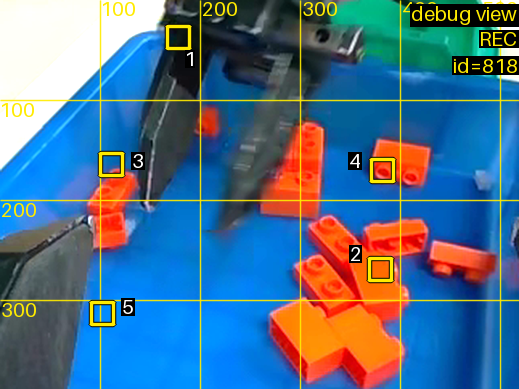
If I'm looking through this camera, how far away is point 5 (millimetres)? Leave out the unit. 287
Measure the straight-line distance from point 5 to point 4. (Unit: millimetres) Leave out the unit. 173
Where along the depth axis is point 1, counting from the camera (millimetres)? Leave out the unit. 242
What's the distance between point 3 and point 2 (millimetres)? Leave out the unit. 161
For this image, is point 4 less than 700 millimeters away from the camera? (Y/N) Y
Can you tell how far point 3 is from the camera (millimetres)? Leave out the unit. 357
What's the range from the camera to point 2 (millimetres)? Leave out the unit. 292
